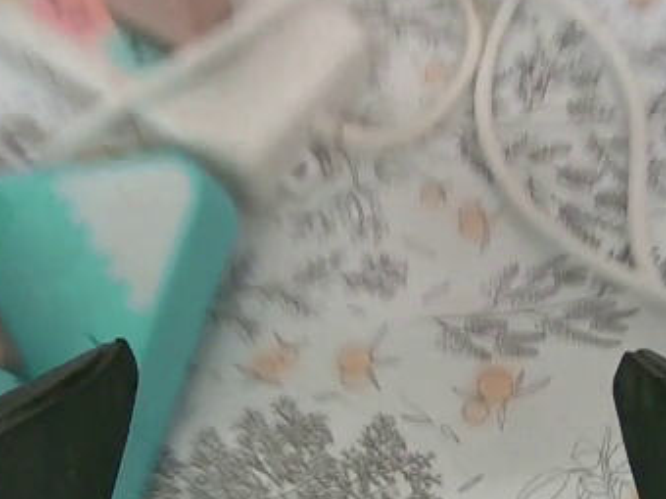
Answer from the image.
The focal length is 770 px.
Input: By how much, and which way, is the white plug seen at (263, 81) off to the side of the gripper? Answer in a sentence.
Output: The horizontal offset in the image from the tool tip to the white plug seen at (263, 81) is 4.1 centimeters to the left.
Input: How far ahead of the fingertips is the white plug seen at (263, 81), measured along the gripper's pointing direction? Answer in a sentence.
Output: Moving straight along its axis, the tool tip reaches the level of the white plug seen at (263, 81) after 14.4 centimeters.
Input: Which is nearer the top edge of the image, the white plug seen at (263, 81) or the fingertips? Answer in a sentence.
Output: The white plug seen at (263, 81) is closer to the top edge than the fingertips.
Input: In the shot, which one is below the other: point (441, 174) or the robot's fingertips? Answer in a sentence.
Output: The robot's fingertips appear below point (441, 174) in the shot.
